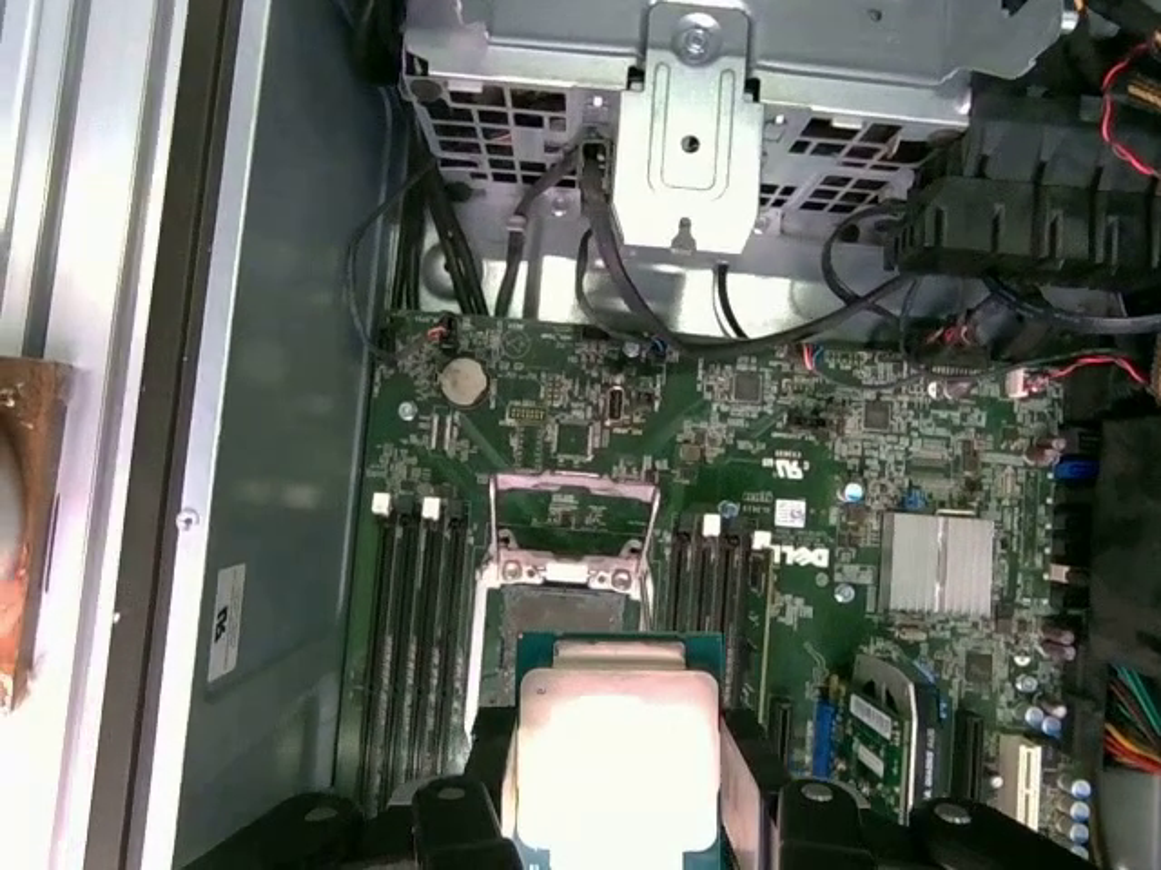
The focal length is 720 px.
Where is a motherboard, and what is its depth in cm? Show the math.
Position in the image: (570, 479)
Edge pixels: (354, 557), (1050, 593)
Apparent size = √((1050 − 354)² + (593 − 557)²) = 697 px
Real size ≈ 30.2 cm
Distance from the camera = focal length × real size ÷ apparent size = 720 × 30.2 ÷ 697 = 31.2 cm
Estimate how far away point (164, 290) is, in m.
0.160
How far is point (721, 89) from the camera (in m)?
0.237
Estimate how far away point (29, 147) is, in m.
0.338
